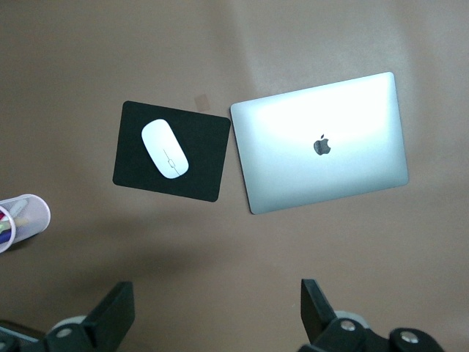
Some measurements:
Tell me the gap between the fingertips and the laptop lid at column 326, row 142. Around 42.1 cm, I'd say.
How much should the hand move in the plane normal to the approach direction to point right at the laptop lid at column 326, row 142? Go 17.5 cm to the right and 9.8 cm up.
